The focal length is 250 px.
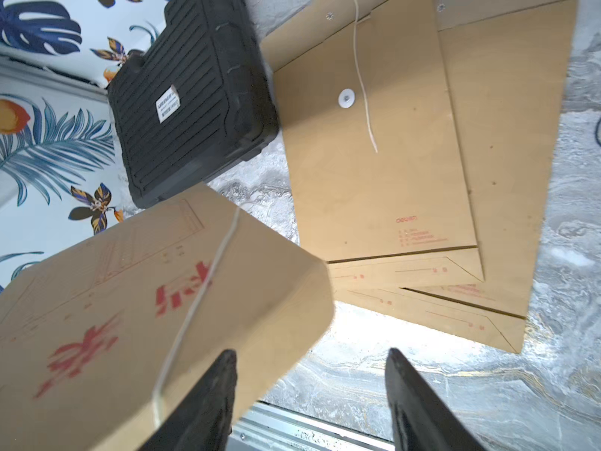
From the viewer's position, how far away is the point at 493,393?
0.960 ft

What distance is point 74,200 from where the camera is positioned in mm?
698

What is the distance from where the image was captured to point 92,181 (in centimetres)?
73.5

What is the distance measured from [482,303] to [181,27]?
22.91 inches

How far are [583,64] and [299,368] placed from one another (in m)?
0.515

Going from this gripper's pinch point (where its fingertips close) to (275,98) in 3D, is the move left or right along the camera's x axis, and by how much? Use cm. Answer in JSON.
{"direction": "left", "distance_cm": 4.6}

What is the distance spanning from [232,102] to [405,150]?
0.255 metres

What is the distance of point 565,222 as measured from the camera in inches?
9.69

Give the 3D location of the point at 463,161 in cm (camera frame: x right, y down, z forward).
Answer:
(19.3, -7.1, 28.6)

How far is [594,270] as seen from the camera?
0.780 ft

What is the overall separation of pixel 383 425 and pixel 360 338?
121 millimetres

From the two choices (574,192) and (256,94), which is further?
(256,94)

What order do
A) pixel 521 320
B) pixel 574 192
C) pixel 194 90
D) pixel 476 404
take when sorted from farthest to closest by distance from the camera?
pixel 194 90 → pixel 476 404 → pixel 521 320 → pixel 574 192

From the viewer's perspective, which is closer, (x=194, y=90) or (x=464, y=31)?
(x=464, y=31)

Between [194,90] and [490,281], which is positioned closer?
[490,281]

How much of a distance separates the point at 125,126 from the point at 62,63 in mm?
332

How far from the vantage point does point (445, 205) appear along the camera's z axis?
29.8 cm

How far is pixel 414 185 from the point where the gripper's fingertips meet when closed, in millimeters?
279

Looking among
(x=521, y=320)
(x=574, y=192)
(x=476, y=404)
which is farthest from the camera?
(x=476, y=404)

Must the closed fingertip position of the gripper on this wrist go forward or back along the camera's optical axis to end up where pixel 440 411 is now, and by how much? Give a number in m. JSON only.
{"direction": "back", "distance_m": 0.033}

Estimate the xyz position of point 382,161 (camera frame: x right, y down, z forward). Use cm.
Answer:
(11.2, -8.1, 33.5)

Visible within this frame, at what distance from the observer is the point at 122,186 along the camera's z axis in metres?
0.747

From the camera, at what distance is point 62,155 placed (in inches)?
27.04

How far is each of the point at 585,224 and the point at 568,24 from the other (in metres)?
0.184

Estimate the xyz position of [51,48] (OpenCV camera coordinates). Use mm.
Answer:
(-577, -385, 606)

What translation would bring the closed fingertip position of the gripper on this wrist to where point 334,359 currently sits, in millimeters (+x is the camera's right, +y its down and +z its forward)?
(51, 151, 309)

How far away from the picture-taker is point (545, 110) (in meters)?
0.245
